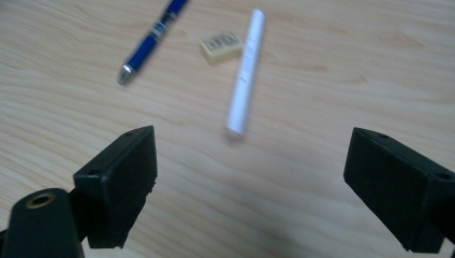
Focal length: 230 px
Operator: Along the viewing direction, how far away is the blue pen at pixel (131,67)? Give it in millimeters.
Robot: about 191 mm
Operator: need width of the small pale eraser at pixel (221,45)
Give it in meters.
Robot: about 0.034 m
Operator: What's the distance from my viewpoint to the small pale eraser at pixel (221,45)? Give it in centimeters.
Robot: about 19.8 cm
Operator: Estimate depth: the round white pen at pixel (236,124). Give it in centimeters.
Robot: about 15.7 cm
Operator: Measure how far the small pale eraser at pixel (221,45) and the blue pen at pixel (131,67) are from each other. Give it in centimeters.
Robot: about 7.7 cm
